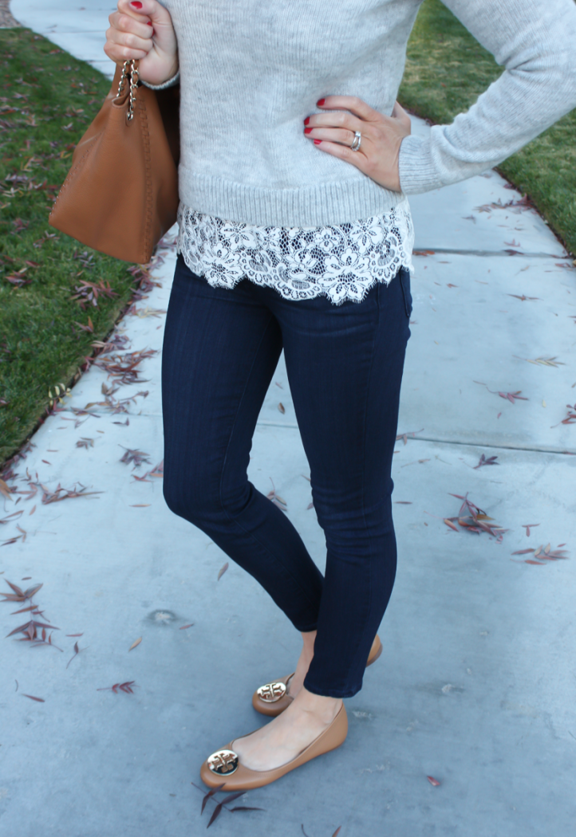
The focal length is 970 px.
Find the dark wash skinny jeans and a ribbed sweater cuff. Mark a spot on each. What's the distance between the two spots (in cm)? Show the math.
Dark wash skinny jeans: pixel (329, 430), depth ≈ 142.5 cm
Ribbed sweater cuff: pixel (417, 166), depth ≈ 139.0 cm
Difference across the image ≈ 40.1 cm
Depth difference = 142.5 - 139.0 = 3.5 cm
Total distance = √(difference across the image² + depth difference²) = √(40.1² + 3.5²) = 40.3 cm
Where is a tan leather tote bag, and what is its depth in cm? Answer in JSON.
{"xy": [124, 172], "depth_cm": 144.9}
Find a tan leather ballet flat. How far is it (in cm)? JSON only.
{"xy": [252, 780], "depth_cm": 164.1}
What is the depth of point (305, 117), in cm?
133.9
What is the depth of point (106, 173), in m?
1.452
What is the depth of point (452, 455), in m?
2.391
